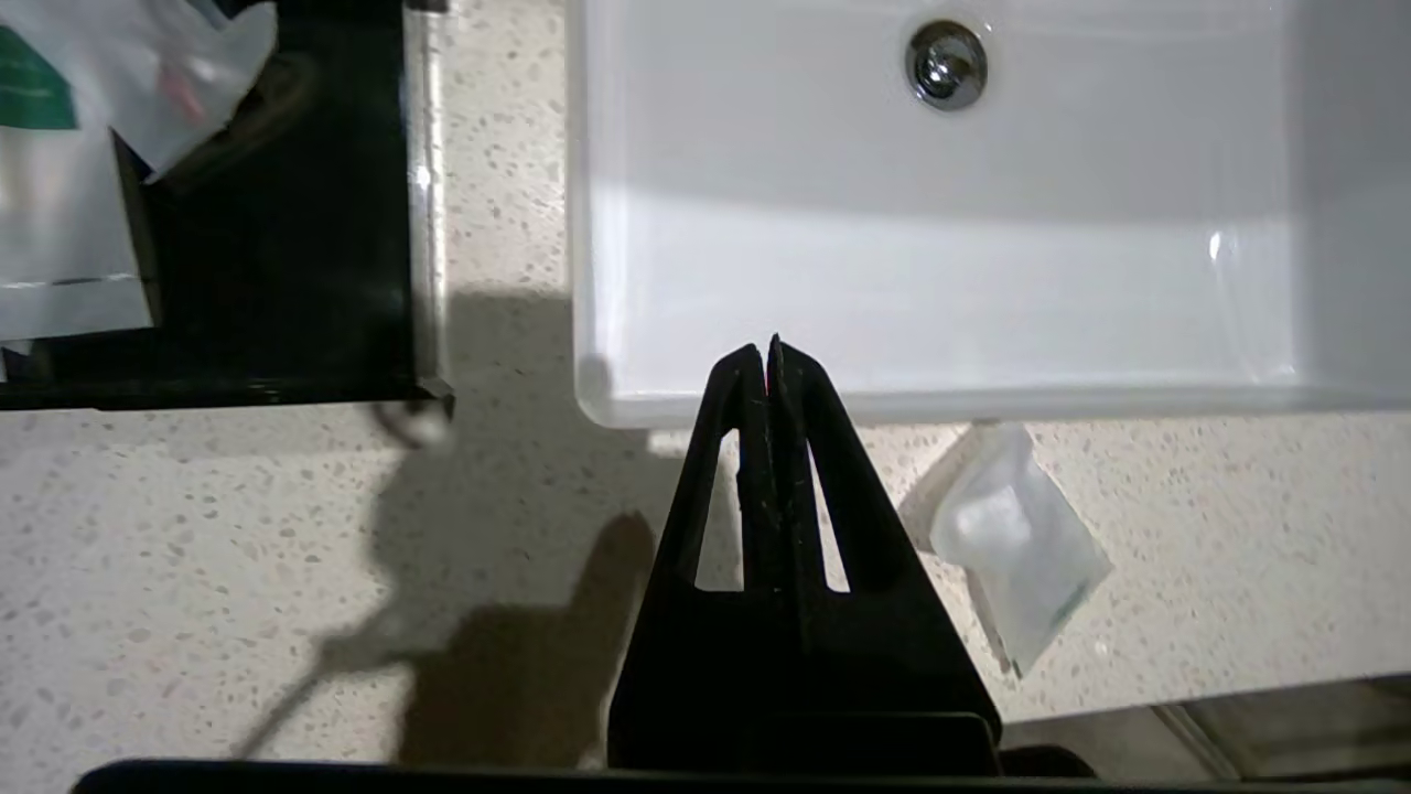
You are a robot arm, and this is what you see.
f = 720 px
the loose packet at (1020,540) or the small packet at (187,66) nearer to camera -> small packet
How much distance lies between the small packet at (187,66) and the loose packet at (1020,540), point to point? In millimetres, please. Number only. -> 351
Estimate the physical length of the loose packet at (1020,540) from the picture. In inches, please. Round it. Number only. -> 3
